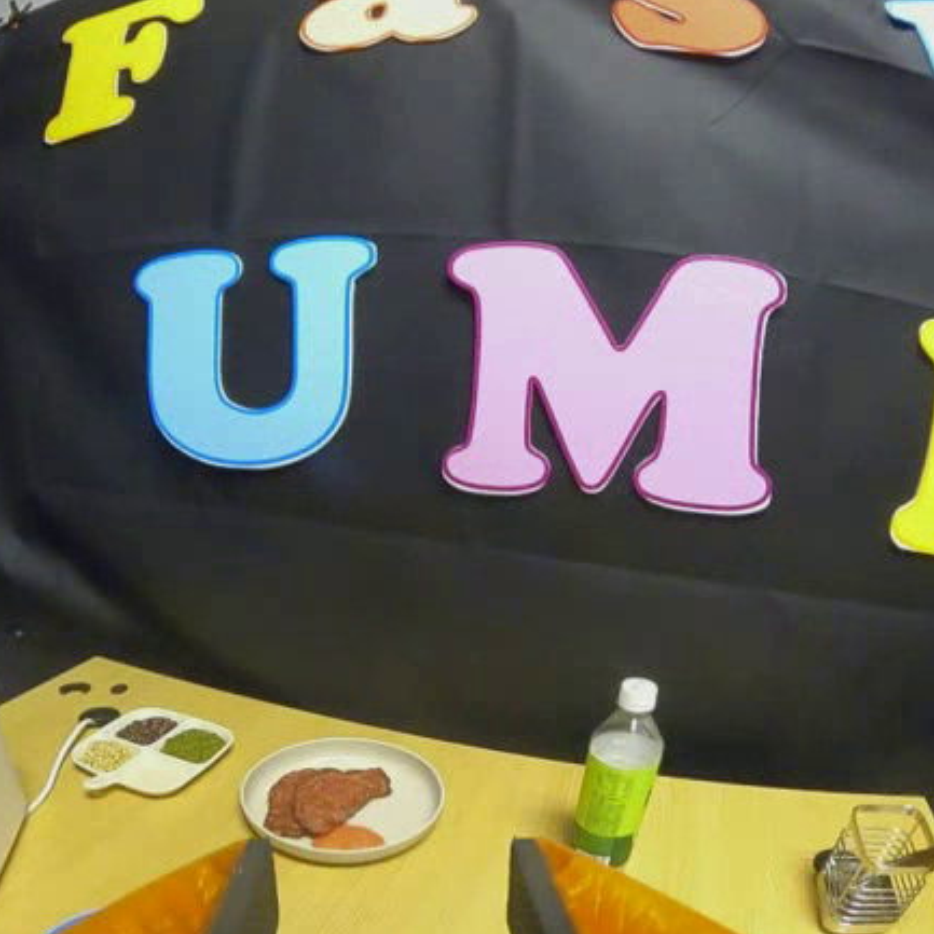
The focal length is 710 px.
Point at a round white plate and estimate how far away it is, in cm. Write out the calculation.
Location: (397, 818)
Edge pixels: (240, 801), (441, 801)
Size in pixels = 441 - 240 = 201 px
Actual size ≈ 20.2 cm
Depth = focal length · actual size / size in pixels = 710 · 20.2 / 201 = 71.4 cm
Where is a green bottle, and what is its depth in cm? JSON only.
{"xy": [628, 743], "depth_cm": 52.7}
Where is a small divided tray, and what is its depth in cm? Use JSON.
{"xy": [158, 747], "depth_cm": 75.3}
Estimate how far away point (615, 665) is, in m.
0.785
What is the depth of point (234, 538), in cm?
90.3
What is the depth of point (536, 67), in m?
0.599
